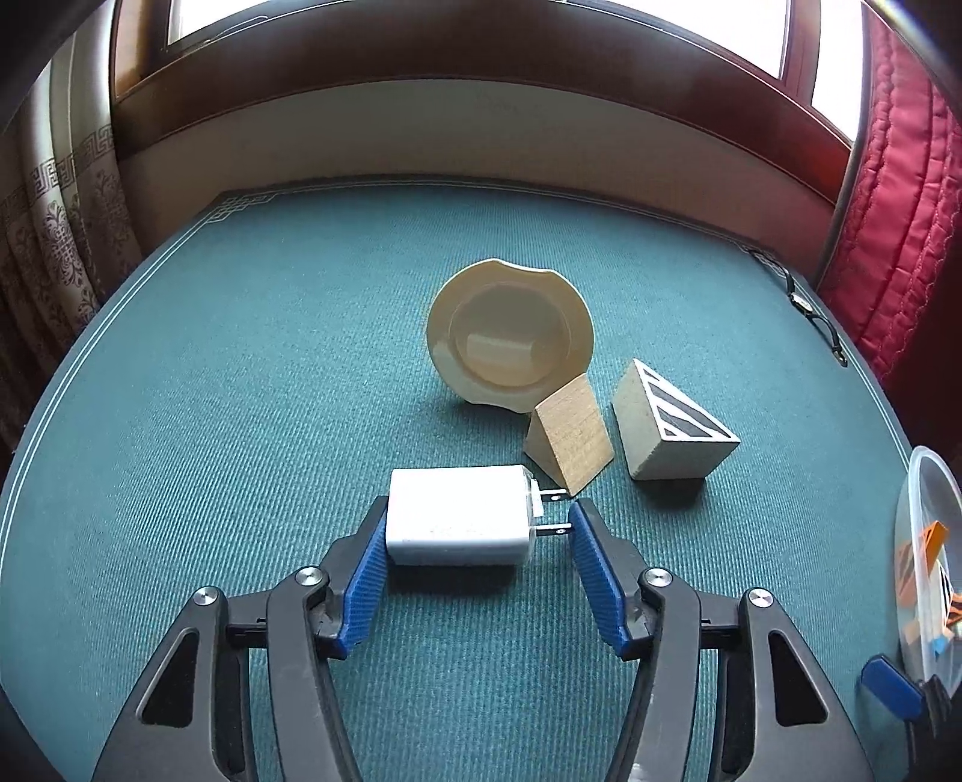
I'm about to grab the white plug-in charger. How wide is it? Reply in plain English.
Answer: The white plug-in charger has a width of 3.1cm.
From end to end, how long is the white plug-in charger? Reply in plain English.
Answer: Measured along its longest side, the white plug-in charger is about 4.7cm.
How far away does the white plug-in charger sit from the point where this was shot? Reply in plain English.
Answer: Along the camera's viewing axis, the white plug-in charger is 10.6cm out.
